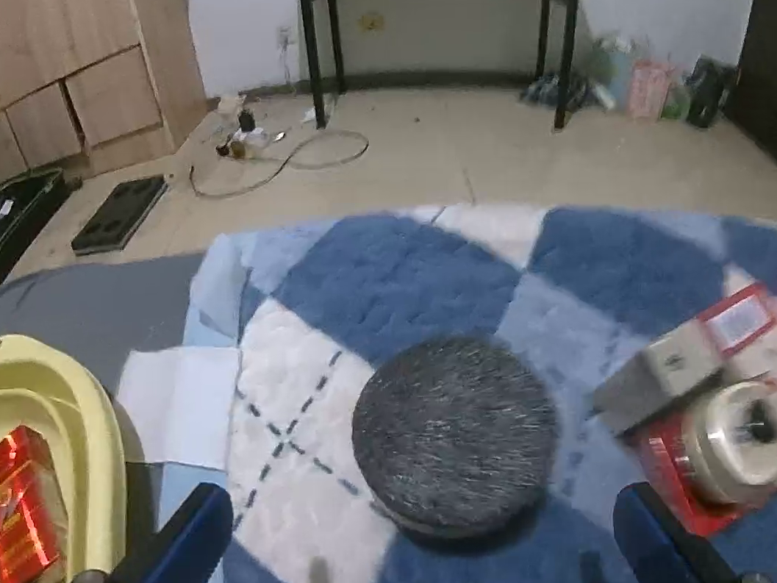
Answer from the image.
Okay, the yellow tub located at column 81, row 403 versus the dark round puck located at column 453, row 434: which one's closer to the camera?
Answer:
The dark round puck.
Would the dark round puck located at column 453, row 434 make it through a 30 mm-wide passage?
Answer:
No.
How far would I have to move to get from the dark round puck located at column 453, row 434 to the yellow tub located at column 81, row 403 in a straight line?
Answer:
Approximately 6.9 in.
